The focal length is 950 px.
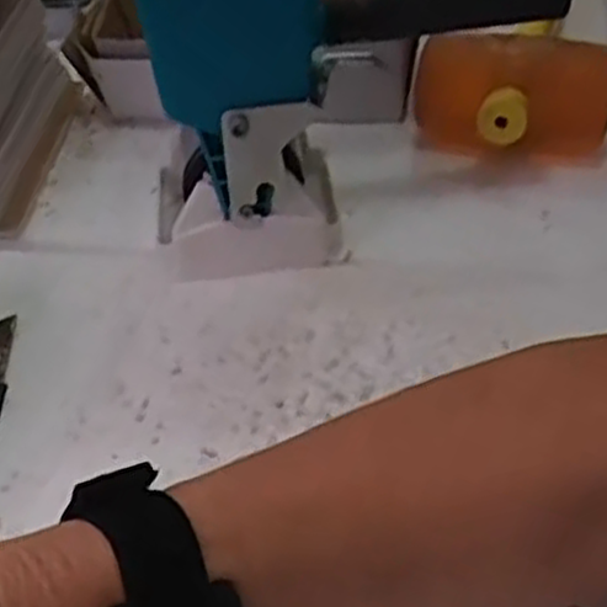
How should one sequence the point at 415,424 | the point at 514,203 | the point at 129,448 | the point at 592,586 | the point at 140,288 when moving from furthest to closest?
the point at 514,203, the point at 140,288, the point at 129,448, the point at 592,586, the point at 415,424

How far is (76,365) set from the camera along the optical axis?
49.4cm

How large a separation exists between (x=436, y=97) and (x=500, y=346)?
0.216m

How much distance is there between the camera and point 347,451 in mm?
272

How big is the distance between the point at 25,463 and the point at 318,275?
199mm

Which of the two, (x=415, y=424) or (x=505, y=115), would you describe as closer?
(x=415, y=424)

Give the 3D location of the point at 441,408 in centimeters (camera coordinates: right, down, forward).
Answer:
(4.0, 3.0, 27.8)

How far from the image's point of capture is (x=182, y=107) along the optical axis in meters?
0.489

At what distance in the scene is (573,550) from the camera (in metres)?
0.292

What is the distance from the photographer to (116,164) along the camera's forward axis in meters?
0.664

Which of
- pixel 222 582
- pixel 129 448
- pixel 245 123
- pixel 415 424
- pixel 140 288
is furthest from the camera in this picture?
pixel 140 288

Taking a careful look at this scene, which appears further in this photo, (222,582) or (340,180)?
(340,180)

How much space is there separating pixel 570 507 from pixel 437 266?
284mm

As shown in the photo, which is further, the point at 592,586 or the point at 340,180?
the point at 340,180

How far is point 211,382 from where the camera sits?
0.479 meters

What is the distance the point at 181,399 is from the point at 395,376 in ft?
0.355

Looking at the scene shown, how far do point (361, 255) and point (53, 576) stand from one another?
0.370 meters

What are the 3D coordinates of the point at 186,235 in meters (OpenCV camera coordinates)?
(-0.067, -0.038, 0.539)

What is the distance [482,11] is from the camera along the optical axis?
52.4cm

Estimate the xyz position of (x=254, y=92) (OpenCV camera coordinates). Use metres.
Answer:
(-0.025, -0.107, 0.486)

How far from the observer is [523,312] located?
51.0cm

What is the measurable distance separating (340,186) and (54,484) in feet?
0.925

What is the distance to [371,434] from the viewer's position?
0.276 metres
